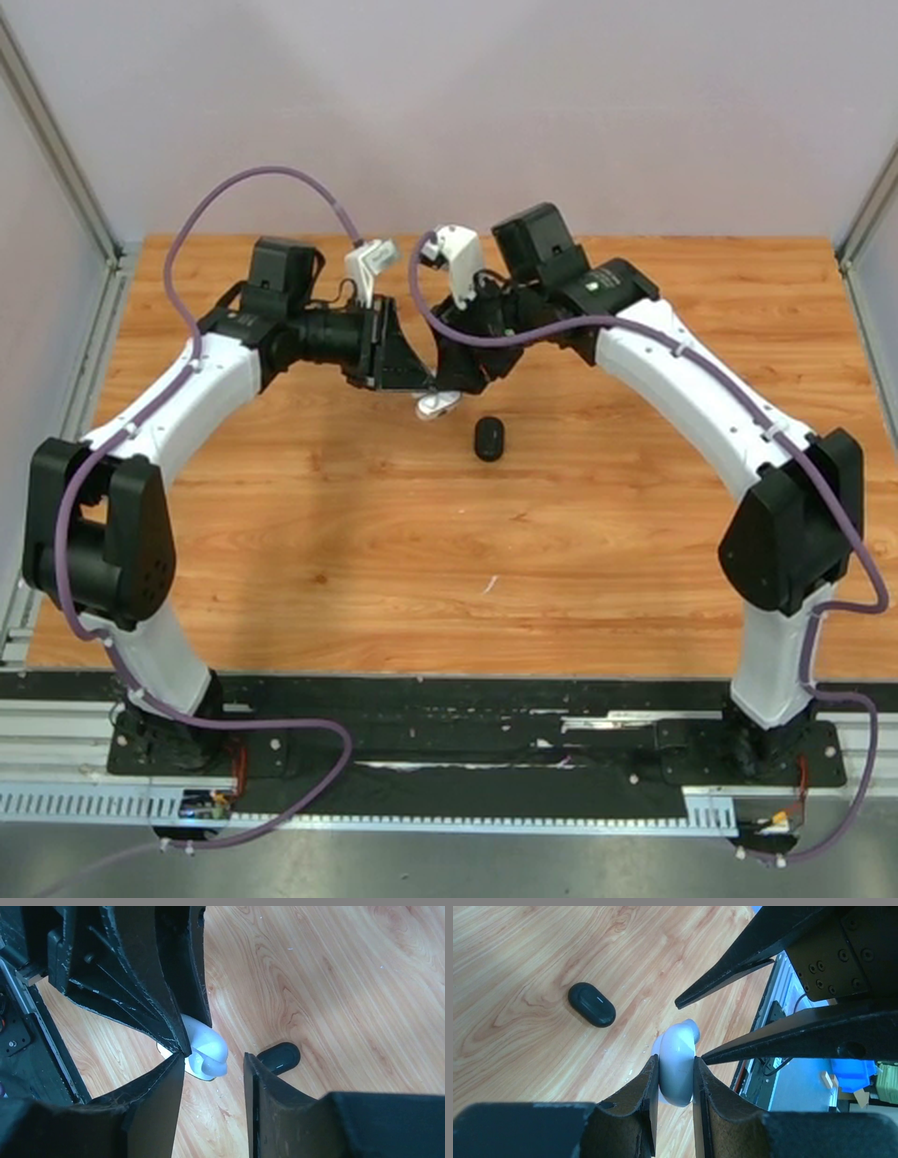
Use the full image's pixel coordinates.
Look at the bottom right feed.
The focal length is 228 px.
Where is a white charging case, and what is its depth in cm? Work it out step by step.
Location: (678, 1064)
Endpoints: (668, 1103), (678, 1023)
Apparent span = sqrt((678 - 668)^2 + (1103 - 1023)^2) = 81 px
Physical span: about 4.9 cm
Distance = focal length * physical span / apparent span = 228 * 4.9 / 81 = 13.8 cm
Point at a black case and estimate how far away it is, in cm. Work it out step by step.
Location: (592, 1003)
Endpoints: (572, 986), (611, 1023)
Apparent span = sqrt((611 - 572)^2 + (1023 - 986)^2) = 54 px
Physical span: about 6.6 cm
Distance = focal length * physical span / apparent span = 228 * 6.6 / 54 = 27.9 cm
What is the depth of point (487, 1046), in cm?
23.3
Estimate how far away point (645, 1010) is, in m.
0.365
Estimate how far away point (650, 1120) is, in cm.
9.0
